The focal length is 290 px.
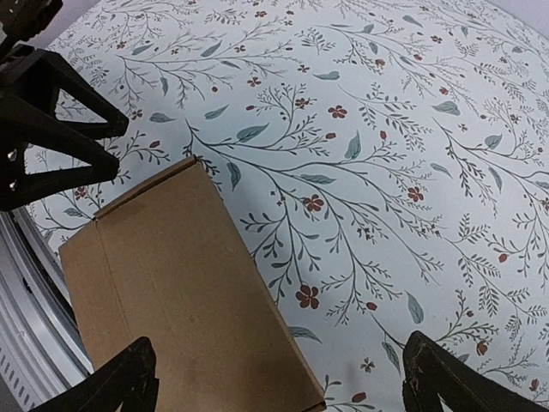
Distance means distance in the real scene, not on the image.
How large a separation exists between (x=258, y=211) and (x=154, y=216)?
3.30 inches

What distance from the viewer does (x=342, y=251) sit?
21.7 cm

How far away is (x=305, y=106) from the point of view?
0.269 m

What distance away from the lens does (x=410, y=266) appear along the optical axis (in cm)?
20.8

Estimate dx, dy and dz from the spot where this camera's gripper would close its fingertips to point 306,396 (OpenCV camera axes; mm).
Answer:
(16, 52, 42)

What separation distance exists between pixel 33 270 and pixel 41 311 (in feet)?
0.153

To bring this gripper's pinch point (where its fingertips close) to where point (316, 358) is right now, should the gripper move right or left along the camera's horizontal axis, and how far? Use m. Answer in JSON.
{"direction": "right", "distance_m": 0.028}

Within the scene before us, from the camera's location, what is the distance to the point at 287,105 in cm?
27.2

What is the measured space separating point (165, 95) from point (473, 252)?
341 millimetres

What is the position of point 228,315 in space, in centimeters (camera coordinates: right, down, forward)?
(-2.7, 6.3, 15.7)

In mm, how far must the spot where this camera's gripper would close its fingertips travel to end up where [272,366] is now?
63

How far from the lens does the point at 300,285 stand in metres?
0.211

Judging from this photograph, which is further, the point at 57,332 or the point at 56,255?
the point at 56,255

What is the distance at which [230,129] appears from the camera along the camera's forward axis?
0.266 meters

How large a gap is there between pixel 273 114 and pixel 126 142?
155 millimetres

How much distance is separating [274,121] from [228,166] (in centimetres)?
6.2

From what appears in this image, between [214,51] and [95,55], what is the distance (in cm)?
20.6

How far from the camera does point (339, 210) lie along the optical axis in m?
0.229

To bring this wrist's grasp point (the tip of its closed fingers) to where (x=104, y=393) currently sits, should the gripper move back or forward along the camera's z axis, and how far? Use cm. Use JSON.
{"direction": "back", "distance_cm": 3.5}

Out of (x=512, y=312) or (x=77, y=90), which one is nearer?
(x=77, y=90)

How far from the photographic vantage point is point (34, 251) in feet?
0.789

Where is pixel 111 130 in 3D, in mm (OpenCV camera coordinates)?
(-115, -52, 179)

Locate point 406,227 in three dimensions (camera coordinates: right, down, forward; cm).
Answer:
(10.5, 1.8, 21.9)

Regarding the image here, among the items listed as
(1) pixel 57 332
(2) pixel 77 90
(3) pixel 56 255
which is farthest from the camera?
(3) pixel 56 255

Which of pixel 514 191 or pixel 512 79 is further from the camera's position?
pixel 512 79

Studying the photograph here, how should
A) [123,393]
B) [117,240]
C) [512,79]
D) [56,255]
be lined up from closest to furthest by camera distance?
[123,393], [117,240], [56,255], [512,79]

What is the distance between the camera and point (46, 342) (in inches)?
7.93
